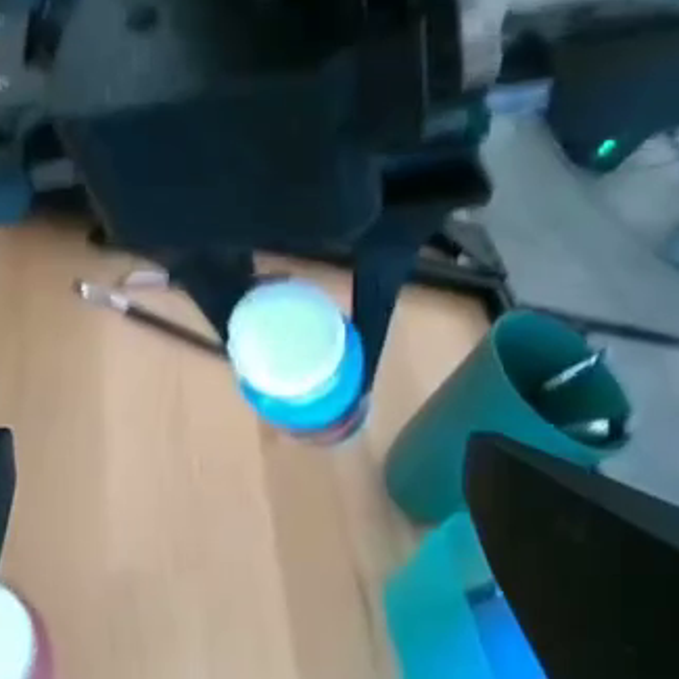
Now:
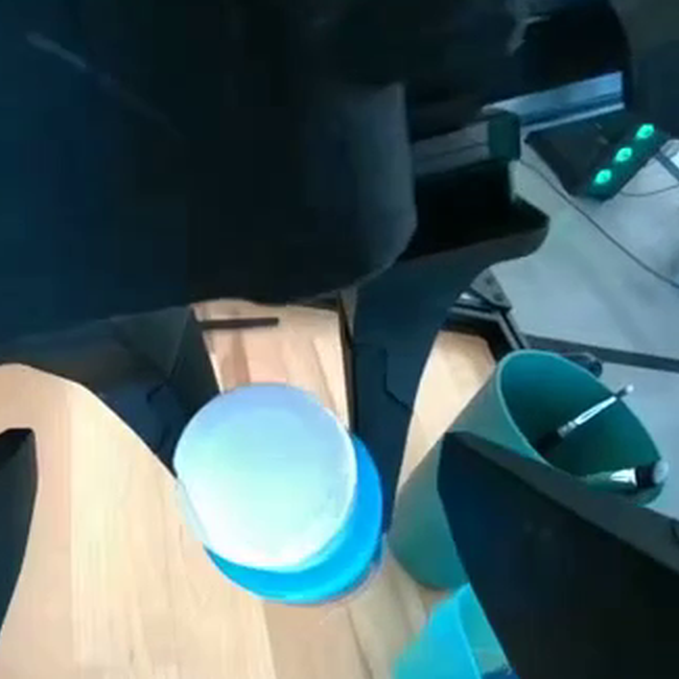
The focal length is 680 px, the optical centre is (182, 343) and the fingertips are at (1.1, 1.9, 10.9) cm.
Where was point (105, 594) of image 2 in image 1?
[135, 508]
